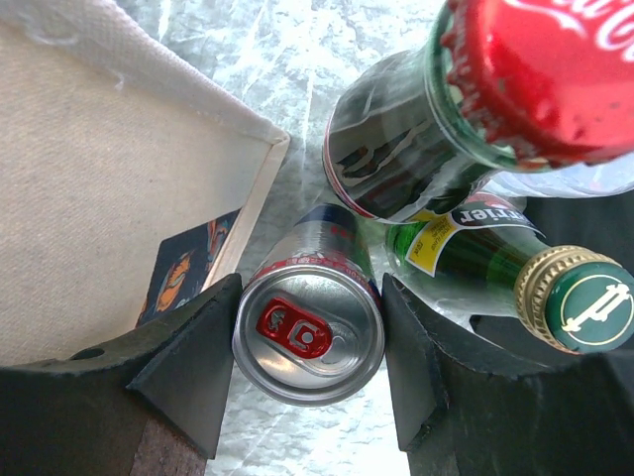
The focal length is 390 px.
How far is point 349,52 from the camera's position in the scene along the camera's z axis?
27.1 centimetres

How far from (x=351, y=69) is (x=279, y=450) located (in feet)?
0.962

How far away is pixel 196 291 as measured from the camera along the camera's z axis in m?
0.199

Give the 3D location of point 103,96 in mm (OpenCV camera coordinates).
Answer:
(-44, -28, 77)

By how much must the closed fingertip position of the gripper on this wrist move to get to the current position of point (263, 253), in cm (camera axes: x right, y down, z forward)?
(-4.0, -0.6, 13.9)

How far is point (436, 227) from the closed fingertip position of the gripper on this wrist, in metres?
0.063

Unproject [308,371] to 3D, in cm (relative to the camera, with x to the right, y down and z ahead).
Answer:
(-0.5, 4.5, 12.8)

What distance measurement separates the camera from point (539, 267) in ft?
0.353

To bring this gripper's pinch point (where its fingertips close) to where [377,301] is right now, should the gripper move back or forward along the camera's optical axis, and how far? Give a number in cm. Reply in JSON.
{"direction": "back", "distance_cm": 2.0}

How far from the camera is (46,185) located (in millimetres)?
71

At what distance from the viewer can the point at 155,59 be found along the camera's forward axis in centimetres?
7.8

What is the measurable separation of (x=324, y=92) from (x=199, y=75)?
0.184m

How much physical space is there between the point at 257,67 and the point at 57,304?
232 mm

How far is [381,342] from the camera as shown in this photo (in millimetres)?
127

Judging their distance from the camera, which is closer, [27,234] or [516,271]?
[27,234]

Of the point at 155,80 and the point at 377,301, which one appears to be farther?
the point at 377,301

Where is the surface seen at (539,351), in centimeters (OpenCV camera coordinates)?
(15.3, 8.2, 27.5)

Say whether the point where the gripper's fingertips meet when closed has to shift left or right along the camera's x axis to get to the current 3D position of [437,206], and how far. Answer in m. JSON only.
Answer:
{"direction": "right", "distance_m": 0.039}

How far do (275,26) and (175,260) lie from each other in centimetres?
19.8

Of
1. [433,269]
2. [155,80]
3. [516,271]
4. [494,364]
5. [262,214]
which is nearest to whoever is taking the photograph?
[494,364]

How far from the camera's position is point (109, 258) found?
98 mm

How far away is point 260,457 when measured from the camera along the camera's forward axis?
0.307 metres

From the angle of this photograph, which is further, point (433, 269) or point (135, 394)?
point (433, 269)

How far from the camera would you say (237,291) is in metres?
0.137

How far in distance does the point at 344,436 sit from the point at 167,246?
0.239m

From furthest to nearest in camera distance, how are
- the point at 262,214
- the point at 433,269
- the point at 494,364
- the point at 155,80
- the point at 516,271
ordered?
the point at 262,214, the point at 433,269, the point at 516,271, the point at 155,80, the point at 494,364

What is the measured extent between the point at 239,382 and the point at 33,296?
24.6 centimetres
